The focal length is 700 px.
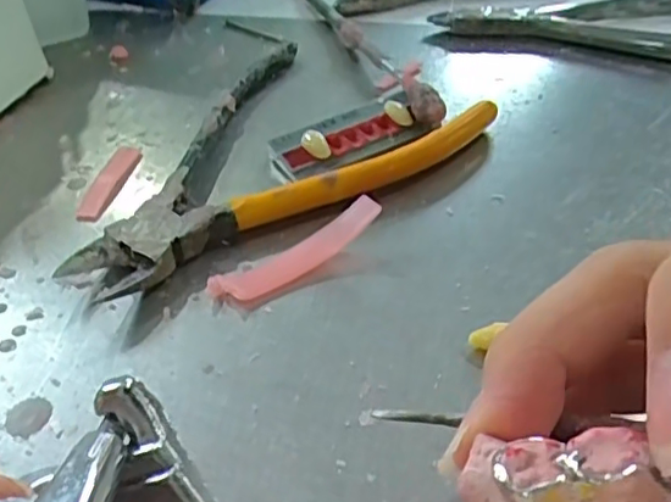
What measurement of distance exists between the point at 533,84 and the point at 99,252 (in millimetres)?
176

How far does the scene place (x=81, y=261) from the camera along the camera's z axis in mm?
200

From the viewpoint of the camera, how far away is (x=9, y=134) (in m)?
0.27

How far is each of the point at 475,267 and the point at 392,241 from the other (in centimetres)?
2.6

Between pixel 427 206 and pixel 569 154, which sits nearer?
pixel 427 206

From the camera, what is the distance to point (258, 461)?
159mm

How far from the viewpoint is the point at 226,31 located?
0.33 meters

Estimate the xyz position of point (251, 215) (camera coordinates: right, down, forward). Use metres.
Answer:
(-0.026, -0.011, 0.215)

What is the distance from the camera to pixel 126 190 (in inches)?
9.27

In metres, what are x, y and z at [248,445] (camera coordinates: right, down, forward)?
(-0.020, 0.045, 0.162)

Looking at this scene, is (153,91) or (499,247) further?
(153,91)

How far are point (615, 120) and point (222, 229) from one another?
151 mm

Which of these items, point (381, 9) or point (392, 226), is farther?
point (381, 9)

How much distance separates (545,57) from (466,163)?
0.297 feet

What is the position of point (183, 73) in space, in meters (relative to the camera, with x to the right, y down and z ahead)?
(-0.064, -0.075, 0.296)

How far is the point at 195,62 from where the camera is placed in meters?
0.30

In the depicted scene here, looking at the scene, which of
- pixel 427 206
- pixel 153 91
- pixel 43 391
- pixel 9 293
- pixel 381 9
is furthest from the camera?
pixel 381 9

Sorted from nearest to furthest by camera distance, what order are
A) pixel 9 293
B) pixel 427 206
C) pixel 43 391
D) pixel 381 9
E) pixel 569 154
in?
pixel 43 391 < pixel 9 293 < pixel 427 206 < pixel 569 154 < pixel 381 9

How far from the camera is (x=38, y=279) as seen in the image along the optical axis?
207 millimetres

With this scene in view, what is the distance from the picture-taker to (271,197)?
0.22 metres

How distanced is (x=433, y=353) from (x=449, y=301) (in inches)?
0.73

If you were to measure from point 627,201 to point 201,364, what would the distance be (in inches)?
5.59

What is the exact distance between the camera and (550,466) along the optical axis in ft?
0.32
